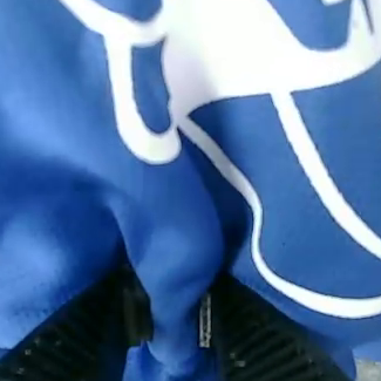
Q: If I'm looking through this camera, how far away is the spot at pixel x=231, y=271?
A) 0.122 m
B) 0.082 m
A: A
Q: What distance is the spot at pixel x=239, y=176 from the camera at?
A) 0.162 m
B) 0.112 m
A: B
Q: Would the spot at pixel x=273, y=338 be more than 0.06 m from the camera in this shot?
A) Yes
B) No
A: A
Q: How far into the scene is the spot at pixel x=231, y=243, counting from the camera?
A) 0.029 m
B) 0.119 m
C) 0.059 m
A: B
Q: Tell me how far into the scene the spot at pixel x=164, y=268 sits, measured from the camera.
A) 0.112 m
B) 0.229 m
A: A
Q: Where along the depth axis is the spot at pixel x=52, y=299, counting from the camera?
A) 0.122 m
B) 0.248 m
A: A
Q: How far does the spot at pixel x=52, y=299 sit from the spot at pixel x=231, y=271?
A) 0.071 m
B) 0.041 m
A: B
